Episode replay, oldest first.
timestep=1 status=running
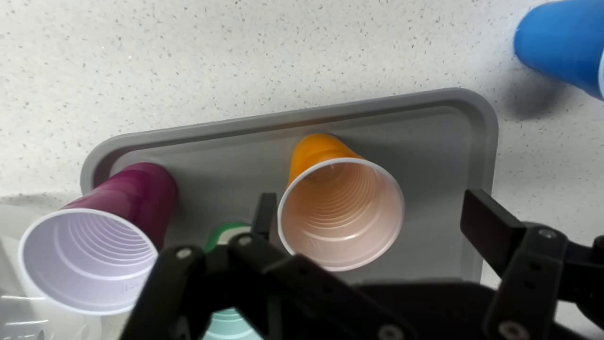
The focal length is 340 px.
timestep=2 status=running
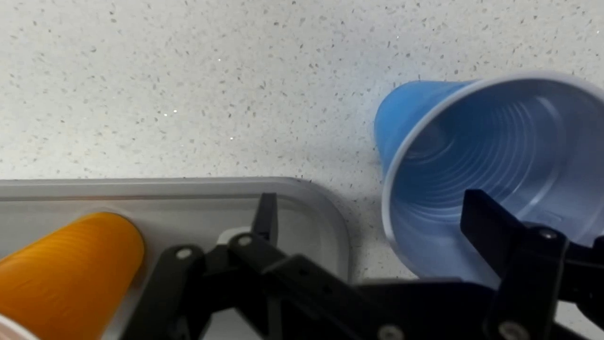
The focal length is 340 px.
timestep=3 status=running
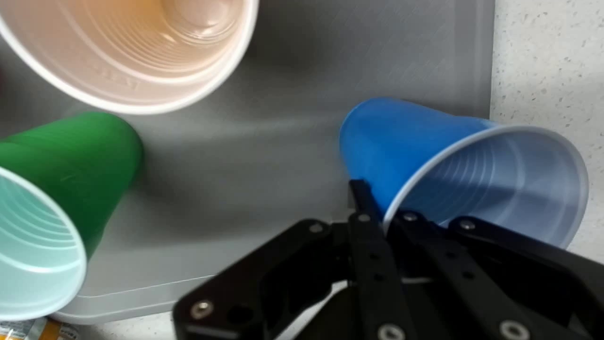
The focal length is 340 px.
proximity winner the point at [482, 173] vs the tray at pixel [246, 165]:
point at [482, 173]
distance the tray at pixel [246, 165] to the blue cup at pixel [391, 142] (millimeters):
146
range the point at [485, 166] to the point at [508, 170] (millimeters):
13
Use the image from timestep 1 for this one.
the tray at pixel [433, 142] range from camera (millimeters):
363
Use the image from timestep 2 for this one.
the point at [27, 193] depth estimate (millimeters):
245
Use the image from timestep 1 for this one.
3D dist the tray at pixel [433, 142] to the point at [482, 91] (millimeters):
68
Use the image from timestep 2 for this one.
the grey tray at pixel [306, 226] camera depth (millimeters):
263
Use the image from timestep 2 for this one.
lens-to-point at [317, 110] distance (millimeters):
236
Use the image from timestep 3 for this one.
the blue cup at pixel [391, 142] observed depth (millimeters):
161
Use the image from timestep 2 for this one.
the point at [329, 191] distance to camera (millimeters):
256
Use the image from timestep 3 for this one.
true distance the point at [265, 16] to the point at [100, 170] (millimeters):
140
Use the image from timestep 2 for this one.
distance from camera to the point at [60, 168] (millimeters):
246
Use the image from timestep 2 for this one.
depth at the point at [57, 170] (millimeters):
247
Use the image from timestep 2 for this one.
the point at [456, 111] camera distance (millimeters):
216
